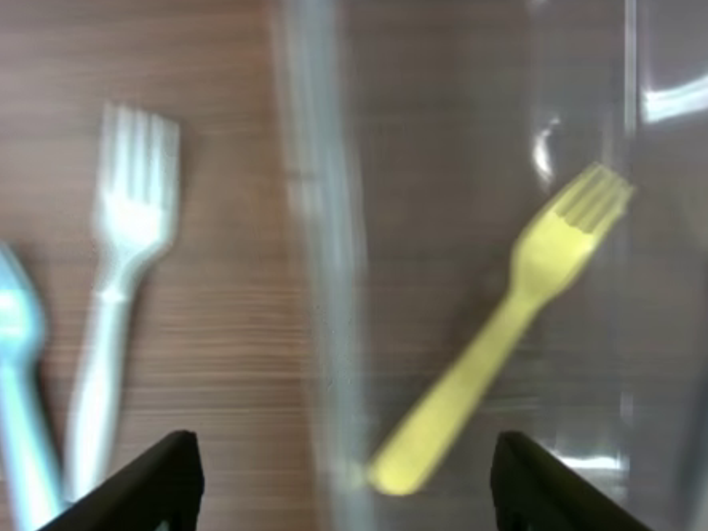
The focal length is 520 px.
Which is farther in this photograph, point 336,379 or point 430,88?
point 336,379

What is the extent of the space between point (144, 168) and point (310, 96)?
7.3 centimetres

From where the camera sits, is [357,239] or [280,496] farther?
[280,496]

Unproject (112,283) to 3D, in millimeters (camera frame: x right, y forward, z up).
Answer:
(-102, 218, -8)

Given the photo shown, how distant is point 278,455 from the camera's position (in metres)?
0.234

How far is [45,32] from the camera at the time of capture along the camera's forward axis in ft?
0.673

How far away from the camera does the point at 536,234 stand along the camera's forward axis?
0.215m

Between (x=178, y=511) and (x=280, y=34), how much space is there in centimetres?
17.8

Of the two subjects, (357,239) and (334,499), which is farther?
(334,499)

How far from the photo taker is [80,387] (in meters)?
0.228

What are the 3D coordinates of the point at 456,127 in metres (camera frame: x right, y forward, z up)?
(0.041, 0.209, 0.055)

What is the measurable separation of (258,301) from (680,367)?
7.29 inches

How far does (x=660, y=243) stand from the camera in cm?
21.5

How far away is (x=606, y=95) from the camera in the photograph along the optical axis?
20.6 centimetres

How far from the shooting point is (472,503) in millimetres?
236

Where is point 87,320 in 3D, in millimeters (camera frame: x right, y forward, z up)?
(-116, 224, -24)

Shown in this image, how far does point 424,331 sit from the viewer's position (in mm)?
223

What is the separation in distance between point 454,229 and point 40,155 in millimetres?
174

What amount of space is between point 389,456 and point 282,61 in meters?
0.174

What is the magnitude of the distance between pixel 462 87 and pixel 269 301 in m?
0.118

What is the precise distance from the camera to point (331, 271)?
0.219 meters
